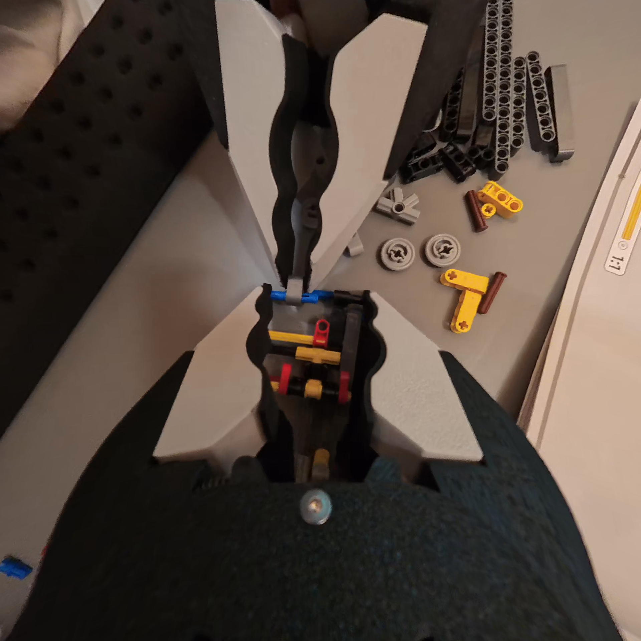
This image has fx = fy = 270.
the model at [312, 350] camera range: 14.2 cm
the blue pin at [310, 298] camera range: 13.5 cm
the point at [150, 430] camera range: 6.7 cm
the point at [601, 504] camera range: 11.9 cm
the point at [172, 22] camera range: 16.0 cm
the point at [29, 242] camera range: 15.4 cm
